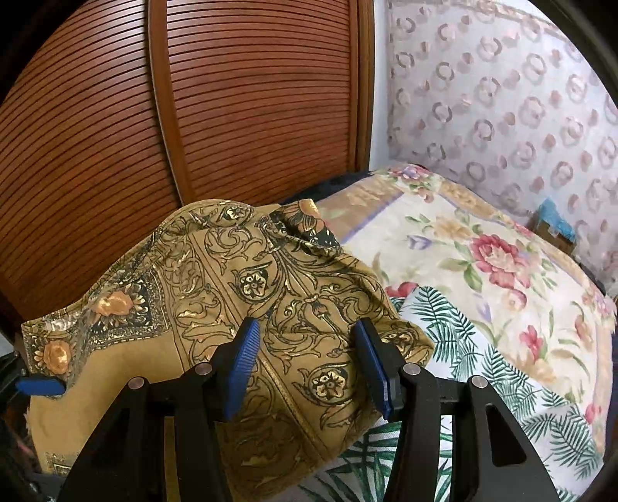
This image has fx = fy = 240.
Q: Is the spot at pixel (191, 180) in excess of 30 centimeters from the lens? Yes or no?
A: yes
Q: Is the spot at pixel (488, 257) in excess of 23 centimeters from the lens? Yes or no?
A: yes
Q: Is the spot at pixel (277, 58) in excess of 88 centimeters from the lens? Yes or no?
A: no
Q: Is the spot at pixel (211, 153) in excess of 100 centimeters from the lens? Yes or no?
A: no
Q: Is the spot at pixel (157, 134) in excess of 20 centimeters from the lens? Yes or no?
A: yes
